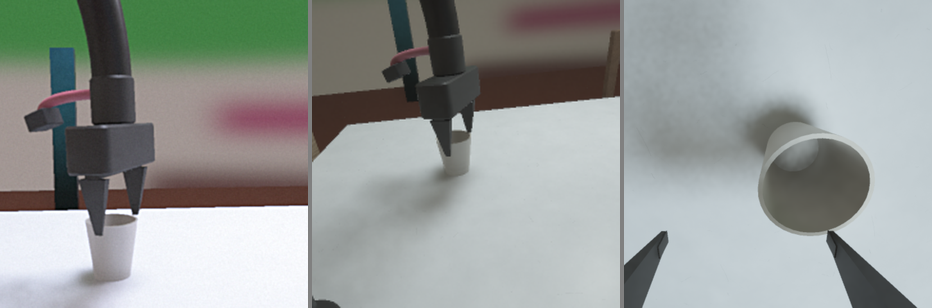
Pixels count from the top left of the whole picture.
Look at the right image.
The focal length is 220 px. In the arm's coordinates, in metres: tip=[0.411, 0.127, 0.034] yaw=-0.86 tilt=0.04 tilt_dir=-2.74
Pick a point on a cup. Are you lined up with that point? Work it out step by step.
Cup: pixel (813, 180)
Spot straight below the gripper: (749, 177)
Offset right in the image ≈ 0.059 m
Offset up in the image ≈ 0.010 m
Image right, in the arm's axes = (cos(yaw), sin(yaw)) = (cos(-0.86), sin(-0.86)) = (0.652, -0.758)
Image up, in the arm's axes = (-sin(yaw), cos(yaw)) = (0.758, 0.652)
Move = offset right * image right + offset up * image up = 0.059 * (0.652, -0.758) + 0.010 * (0.758, 0.652) = (0.046, -0.038) m
Target = tip + move = (0.411, 0.127) + (0.046, -0.038) = (0.457, 0.089) m
Distance to move = sqrt(0.046^2 + (-0.038)^2) = 0.060 m
Lined up (within 0.02 m)? 0.060 >= 0.02, so no
